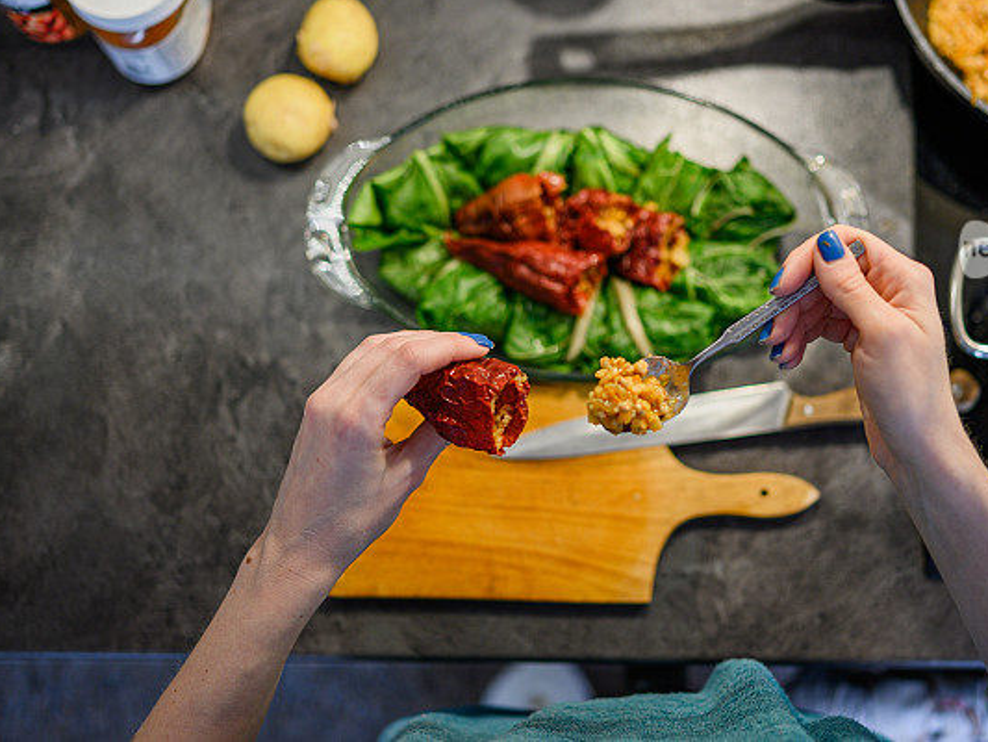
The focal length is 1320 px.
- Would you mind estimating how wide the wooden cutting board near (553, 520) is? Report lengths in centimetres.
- It measures about 12.9 centimetres.
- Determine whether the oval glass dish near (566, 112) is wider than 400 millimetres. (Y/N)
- N
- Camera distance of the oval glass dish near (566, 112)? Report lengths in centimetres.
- About 85.8 centimetres from the camera.
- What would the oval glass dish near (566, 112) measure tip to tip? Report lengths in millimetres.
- I'd put the oval glass dish near (566, 112) at 339 millimetres.
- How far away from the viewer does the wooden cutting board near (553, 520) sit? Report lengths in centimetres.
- About 80.3 centimetres.
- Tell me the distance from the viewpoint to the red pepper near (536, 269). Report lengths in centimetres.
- I'd estimate 78.4 centimetres.
